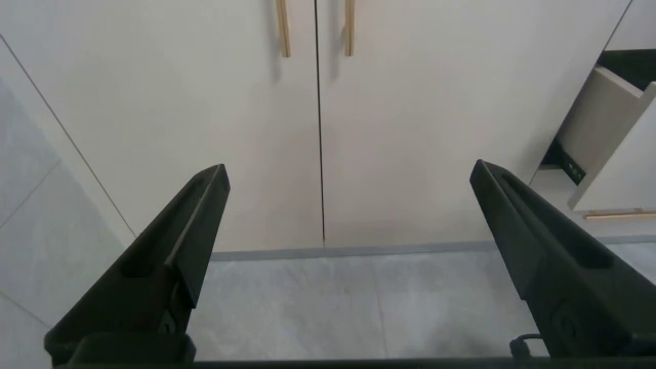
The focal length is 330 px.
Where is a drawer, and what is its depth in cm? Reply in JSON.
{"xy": [607, 133], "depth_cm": 47.0}
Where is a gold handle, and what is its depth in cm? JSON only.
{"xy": [350, 27], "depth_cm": 39.3}
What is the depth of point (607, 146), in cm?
45.4
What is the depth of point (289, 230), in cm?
68.1
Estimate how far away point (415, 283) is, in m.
0.774
